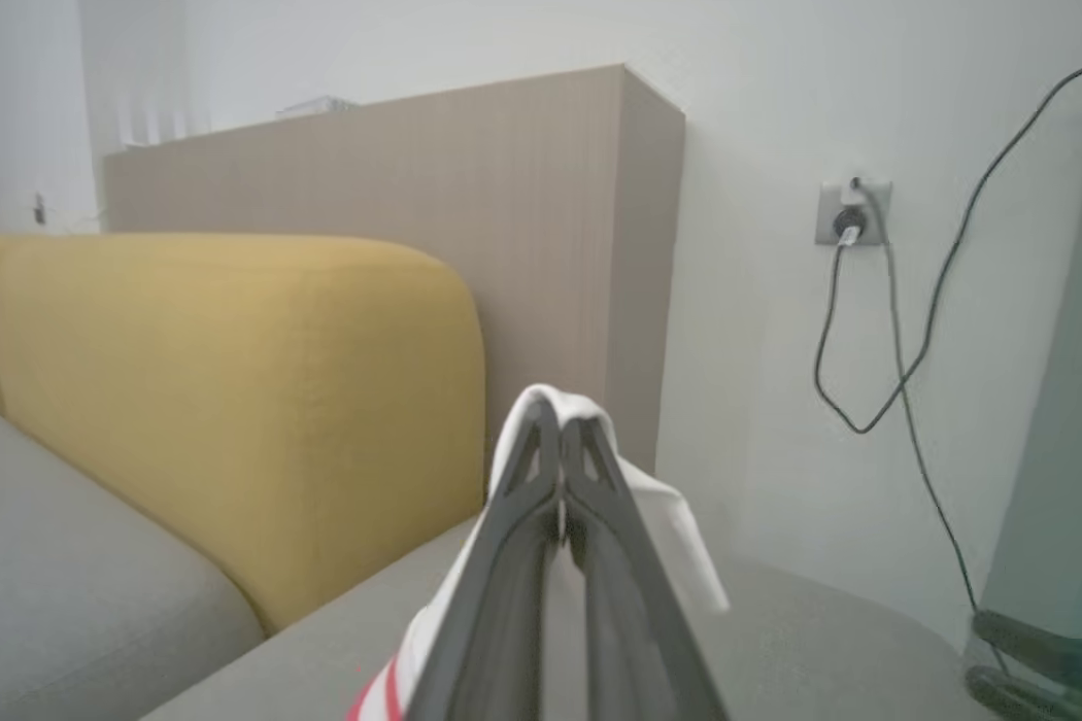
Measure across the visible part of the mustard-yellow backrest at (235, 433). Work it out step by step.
Physical span ~ 40.8 cm
Endpoints: (235, 236), (235, 581)
Span in pixels = 581 - 236 = 345 px
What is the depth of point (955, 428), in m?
0.690
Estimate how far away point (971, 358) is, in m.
0.669
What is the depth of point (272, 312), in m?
0.529
